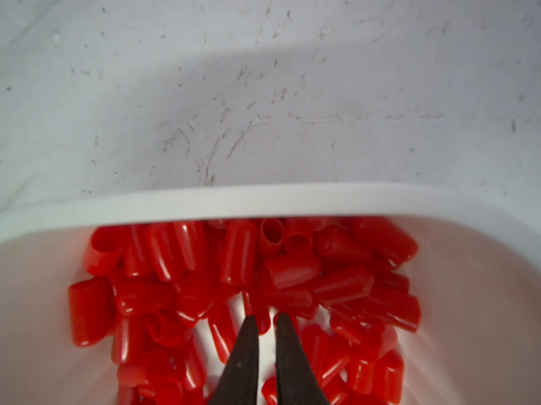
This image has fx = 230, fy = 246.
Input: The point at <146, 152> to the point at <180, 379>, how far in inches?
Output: 4.0 inches
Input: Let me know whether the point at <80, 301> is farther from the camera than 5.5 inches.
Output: No
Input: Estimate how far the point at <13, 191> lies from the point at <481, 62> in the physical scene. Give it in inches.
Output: 9.1 inches
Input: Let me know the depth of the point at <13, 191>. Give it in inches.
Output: 4.4 inches
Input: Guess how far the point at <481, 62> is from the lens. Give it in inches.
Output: 4.0 inches
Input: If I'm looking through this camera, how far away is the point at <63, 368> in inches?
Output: 3.4 inches
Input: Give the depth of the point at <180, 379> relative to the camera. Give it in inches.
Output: 4.2 inches
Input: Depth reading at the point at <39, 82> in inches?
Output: 4.1 inches
